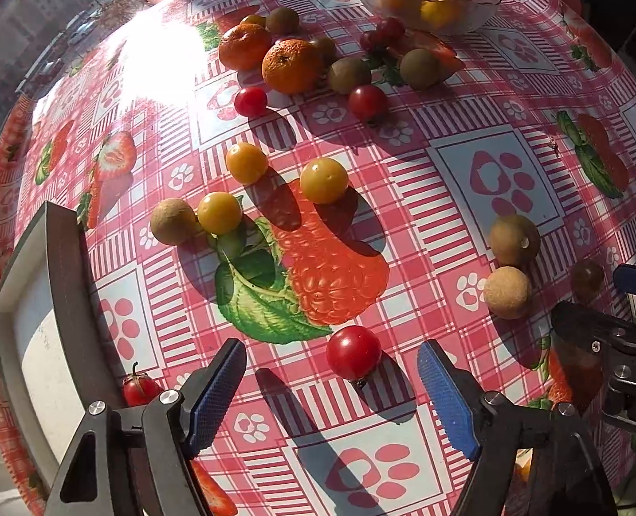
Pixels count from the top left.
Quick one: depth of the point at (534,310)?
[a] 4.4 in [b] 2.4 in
a
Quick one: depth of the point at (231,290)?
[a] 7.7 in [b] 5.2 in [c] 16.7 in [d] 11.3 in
b
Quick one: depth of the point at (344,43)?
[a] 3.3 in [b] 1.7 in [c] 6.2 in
c
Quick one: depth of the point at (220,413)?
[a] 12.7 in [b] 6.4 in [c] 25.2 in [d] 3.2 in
d
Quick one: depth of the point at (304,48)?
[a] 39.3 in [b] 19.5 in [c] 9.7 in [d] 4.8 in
d
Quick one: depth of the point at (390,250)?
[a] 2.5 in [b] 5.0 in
b
